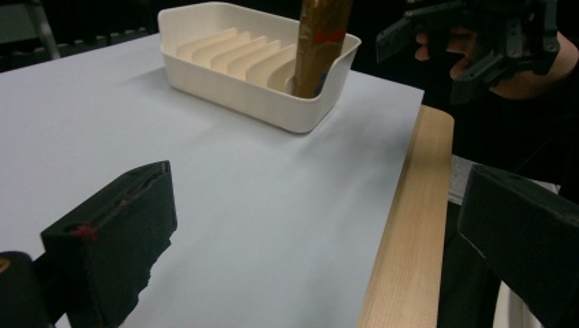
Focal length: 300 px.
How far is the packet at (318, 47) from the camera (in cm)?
34.1
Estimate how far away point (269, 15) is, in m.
0.421
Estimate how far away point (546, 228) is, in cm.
6.1
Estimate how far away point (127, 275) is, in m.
0.068
